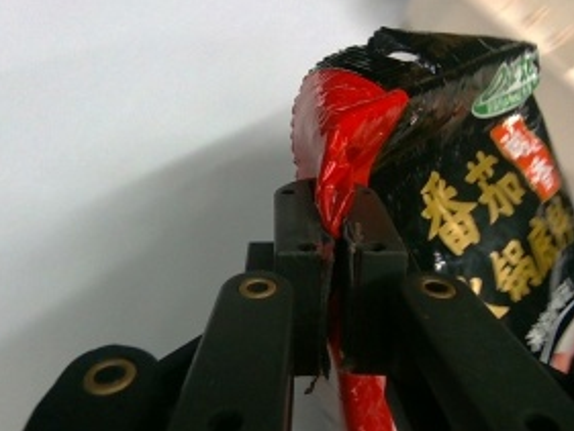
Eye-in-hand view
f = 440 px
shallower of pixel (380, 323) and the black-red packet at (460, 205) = pixel (380, 323)
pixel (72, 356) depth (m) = 0.157
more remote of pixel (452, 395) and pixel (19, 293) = pixel (19, 293)
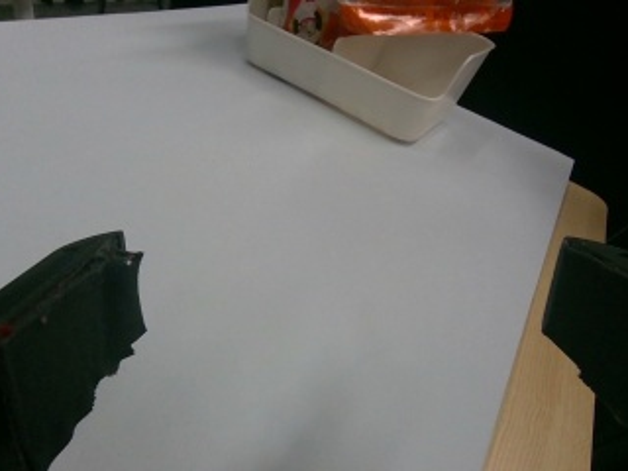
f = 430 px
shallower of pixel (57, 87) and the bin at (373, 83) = pixel (57, 87)
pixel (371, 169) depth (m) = 0.363
